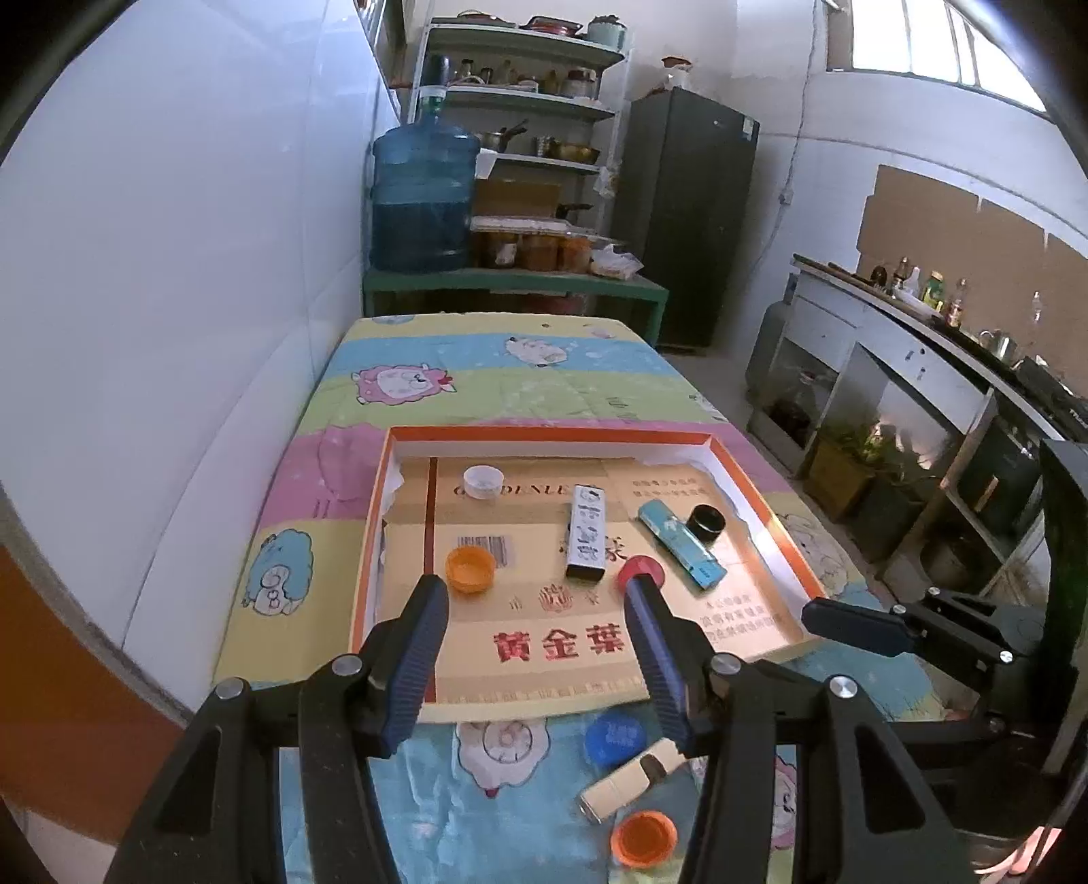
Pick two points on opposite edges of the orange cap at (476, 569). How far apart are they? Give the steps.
Actual size ≈ 3.1 cm
Edge pixels: (445, 569), (495, 569)
Size in the image = 495 - 445 = 50 px
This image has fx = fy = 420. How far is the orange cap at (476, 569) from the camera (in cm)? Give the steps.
Depth = focal length · actual size / size in the image = 420 · 3.1 / 50 = 26.0 cm
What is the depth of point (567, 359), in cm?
56.6
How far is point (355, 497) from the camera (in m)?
0.304
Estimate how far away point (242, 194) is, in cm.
20.4
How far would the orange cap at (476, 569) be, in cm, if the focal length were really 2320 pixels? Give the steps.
Depth = focal length · actual size / size in the image = 2320 · 3.1 / 50 = 143.8 cm
